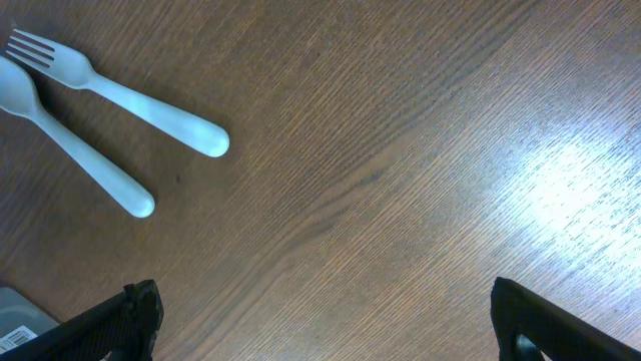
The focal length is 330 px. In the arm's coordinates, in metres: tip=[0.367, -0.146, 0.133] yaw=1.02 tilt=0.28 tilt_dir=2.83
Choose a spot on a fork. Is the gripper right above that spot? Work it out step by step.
Fork: at (67, 68)
Where the gripper would land: (331, 197)
Error right in the picture ~ -0.184 m
Error up in the picture ~ 0.090 m
Picture right, in the arm's axes = (cos(yaw), sin(yaw)) = (cos(1.02), sin(1.02)) = (0.523, 0.852)
Picture up, in the arm's axes = (-sin(yaw), cos(yaw)) = (-0.852, 0.523)
Move = error right * picture right + error up * picture up = -0.184 * (0.523, 0.852) + 0.090 * (-0.852, 0.523) = (-0.173, -0.110) m
Target = tip + move = (0.367, -0.146) + (-0.173, -0.110) = (0.194, -0.256) m
Distance to move = sqrt((-0.173)**2 + (-0.110)**2) = 0.205 m
Lined up (within 0.02 m)? 0.205 >= 0.02, so no
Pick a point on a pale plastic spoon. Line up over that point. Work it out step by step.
Pale plastic spoon: at (18, 95)
Where the gripper would land: (331, 197)
Error right in the picture ~ -0.222 m
Error up in the picture ~ 0.071 m
Picture right, in the arm's axes = (cos(yaw), sin(yaw)) = (cos(1.02), sin(1.02)) = (0.523, 0.852)
Picture up, in the arm's axes = (-sin(yaw), cos(yaw)) = (-0.852, 0.523)
Move = error right * picture right + error up * picture up = -0.222 * (0.523, 0.852) + 0.071 * (-0.852, 0.523) = (-0.177, -0.152) m
Target = tip + move = (0.367, -0.146) + (-0.177, -0.152) = (0.190, -0.298) m
Distance to move = sqrt((-0.177)**2 + (-0.152)**2) = 0.233 m
Lined up to begin with (within 0.02 m)? 0.233 >= 0.02, so no
